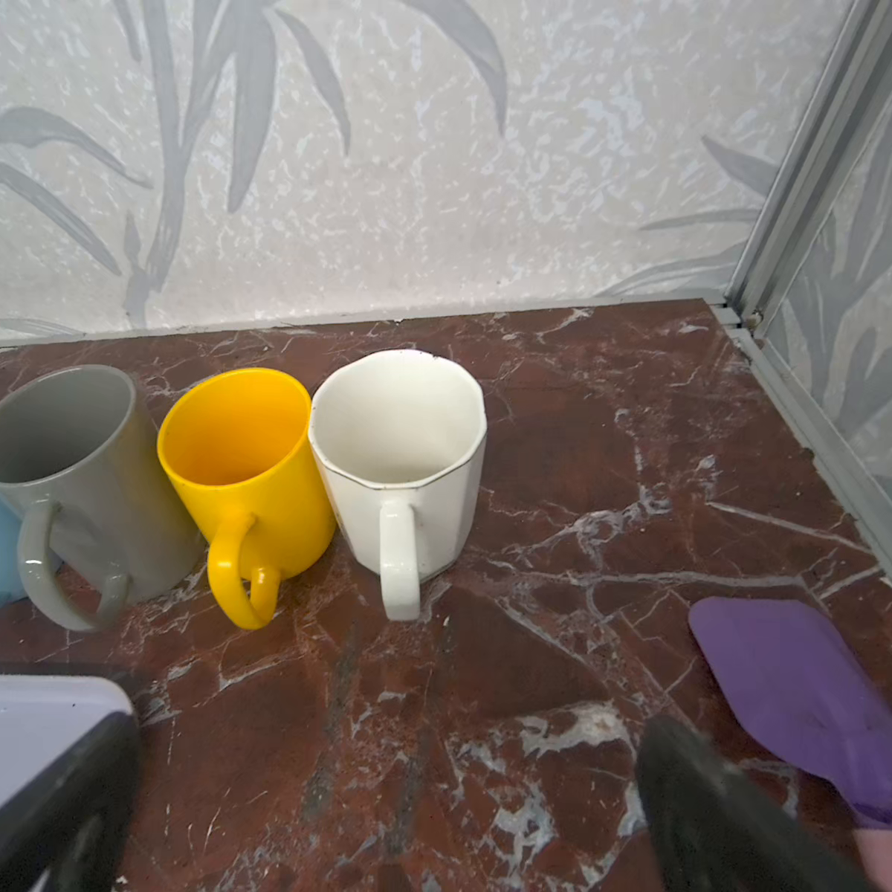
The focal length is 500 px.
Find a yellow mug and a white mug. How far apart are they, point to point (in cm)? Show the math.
Yellow mug: pixel (233, 447), depth ≈ 30.3 cm
White mug: pixel (396, 416), depth ≈ 27.8 cm
Difference across the image ≈ 9.9 cm
Depth difference = 30.3 − 27.8 = 2.5 cm
Straight-line distance = √(difference across the image² + depth difference²) = √(9.9² + 2.5²) = 10.2 cm
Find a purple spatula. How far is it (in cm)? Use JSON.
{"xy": [797, 689], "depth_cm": 23.3}
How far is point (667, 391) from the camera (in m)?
0.380
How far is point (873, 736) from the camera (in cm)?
21.3
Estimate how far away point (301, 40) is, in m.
0.366
